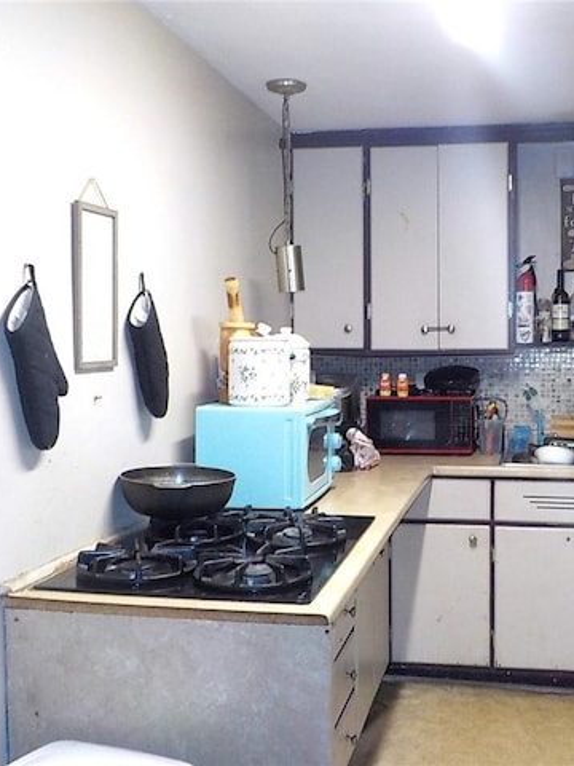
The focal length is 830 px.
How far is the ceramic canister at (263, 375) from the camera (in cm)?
238.9
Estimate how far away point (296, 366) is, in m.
2.494
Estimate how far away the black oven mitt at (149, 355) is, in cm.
219.1
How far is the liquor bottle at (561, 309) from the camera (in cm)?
352.0
